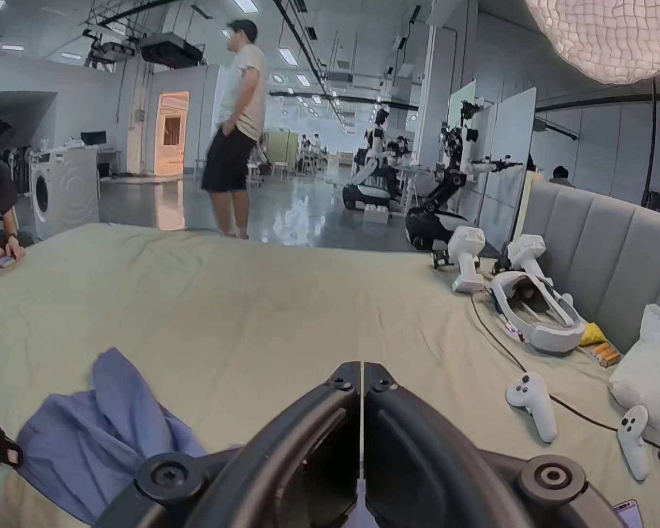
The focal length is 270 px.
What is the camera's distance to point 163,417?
0.29 meters

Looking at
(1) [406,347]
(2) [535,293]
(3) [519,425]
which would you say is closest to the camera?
(3) [519,425]

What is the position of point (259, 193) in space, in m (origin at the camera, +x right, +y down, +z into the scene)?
(-1.255, -1.224, 4.659)

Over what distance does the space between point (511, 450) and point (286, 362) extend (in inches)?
14.55

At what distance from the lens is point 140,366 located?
36.6 centimetres

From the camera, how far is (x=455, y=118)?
3483mm

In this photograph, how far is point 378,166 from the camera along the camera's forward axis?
3.82 meters

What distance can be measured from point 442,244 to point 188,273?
7.399 ft

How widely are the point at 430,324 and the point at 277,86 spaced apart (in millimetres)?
8008

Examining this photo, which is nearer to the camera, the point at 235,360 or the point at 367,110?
the point at 235,360

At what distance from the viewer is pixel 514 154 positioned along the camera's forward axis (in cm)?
213.7

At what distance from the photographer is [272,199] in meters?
4.29

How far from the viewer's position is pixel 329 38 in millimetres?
5793

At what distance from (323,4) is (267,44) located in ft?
5.74

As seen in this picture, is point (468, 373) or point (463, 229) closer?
point (468, 373)

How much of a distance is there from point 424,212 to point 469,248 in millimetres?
1897

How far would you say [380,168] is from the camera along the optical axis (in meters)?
3.87

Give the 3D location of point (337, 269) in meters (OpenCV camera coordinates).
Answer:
(0.023, 0.015, 0.815)

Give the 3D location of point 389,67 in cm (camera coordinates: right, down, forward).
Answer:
(147.9, -529.8, 602.5)

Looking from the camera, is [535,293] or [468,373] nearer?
[468,373]

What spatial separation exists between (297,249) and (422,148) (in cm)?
515.3

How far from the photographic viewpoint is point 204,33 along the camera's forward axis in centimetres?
485.6

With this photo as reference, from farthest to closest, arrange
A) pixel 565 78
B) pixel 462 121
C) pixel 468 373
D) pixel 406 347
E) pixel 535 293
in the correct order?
pixel 565 78 > pixel 462 121 > pixel 535 293 > pixel 406 347 > pixel 468 373
